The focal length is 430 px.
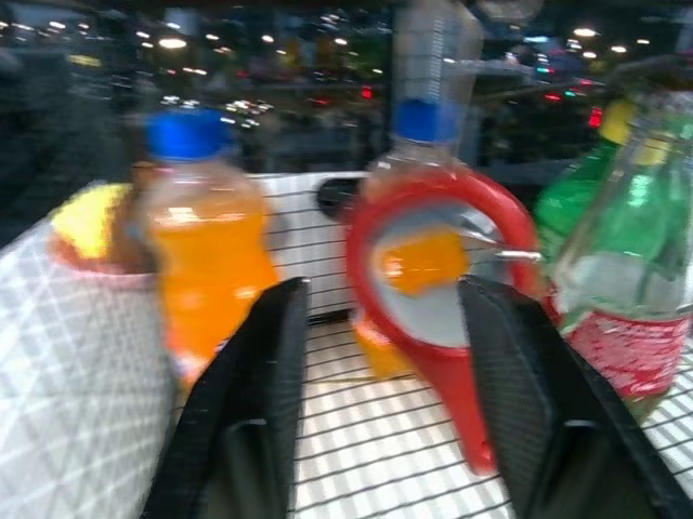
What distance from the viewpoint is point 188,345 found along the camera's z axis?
0.208 m

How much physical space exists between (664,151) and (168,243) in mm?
189

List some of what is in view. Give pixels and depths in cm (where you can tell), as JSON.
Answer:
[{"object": "orange soda bottle", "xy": [199, 249], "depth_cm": 18.9}, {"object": "green soda bottle", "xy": [600, 207]}, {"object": "red bottle opener", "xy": [444, 314]}, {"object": "wire rack floor", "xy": [358, 433]}]

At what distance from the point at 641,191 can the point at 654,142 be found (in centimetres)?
1.7

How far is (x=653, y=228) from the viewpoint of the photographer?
147 millimetres

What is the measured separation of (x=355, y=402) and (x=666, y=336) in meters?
0.167

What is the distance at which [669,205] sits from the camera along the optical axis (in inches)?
5.65

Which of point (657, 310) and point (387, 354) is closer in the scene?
point (657, 310)

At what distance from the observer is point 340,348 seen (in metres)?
0.305

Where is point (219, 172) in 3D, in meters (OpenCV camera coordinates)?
(-0.057, -0.038, 0.191)

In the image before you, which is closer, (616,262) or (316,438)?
(616,262)

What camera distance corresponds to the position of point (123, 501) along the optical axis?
192 millimetres

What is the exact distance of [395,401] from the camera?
0.264 metres

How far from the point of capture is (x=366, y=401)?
0.869 ft

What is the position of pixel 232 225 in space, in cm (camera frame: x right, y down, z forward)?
(-5.2, -1.5, 19.3)

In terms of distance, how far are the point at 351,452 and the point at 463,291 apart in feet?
0.543

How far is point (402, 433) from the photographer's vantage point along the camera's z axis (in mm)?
245
